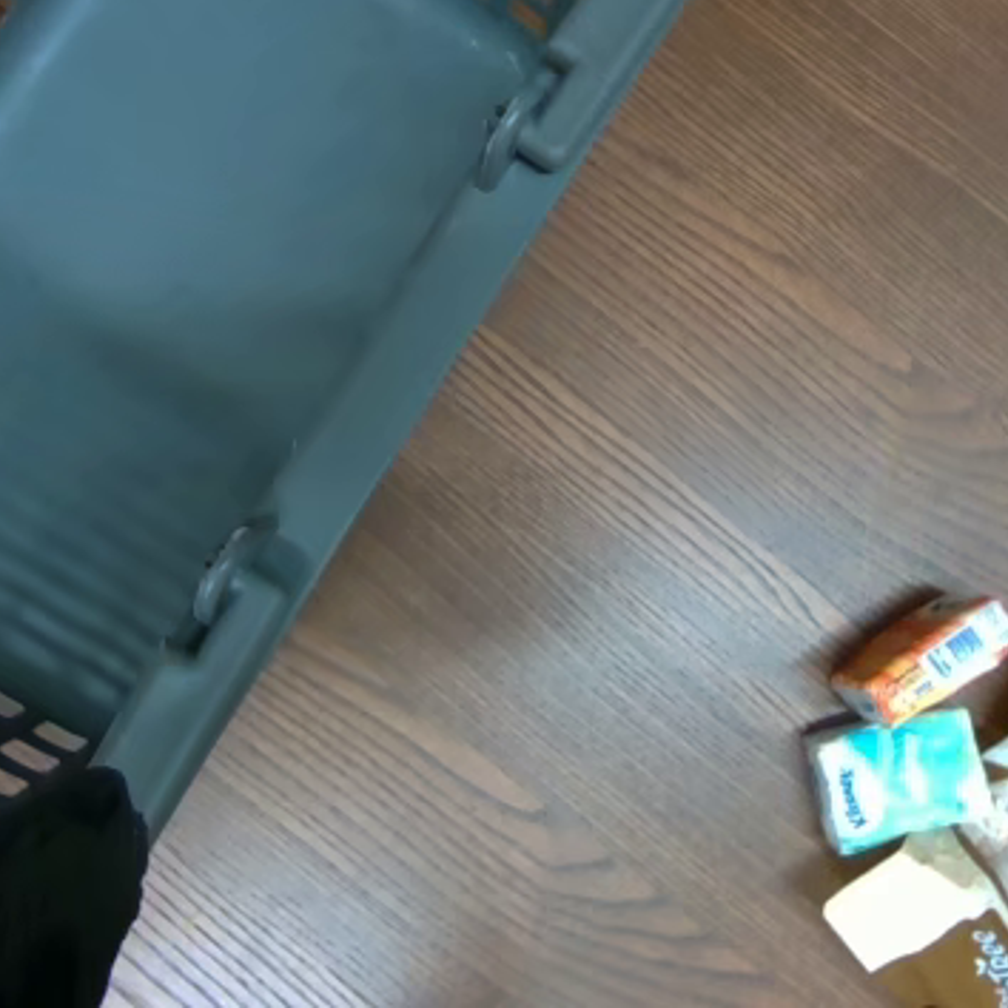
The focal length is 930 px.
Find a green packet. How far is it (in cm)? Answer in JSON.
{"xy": [898, 775], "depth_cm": 42.5}
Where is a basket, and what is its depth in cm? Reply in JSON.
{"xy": [109, 223], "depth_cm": 40.7}
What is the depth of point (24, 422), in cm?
40.0
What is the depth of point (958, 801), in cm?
42.7
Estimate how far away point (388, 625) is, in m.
0.436
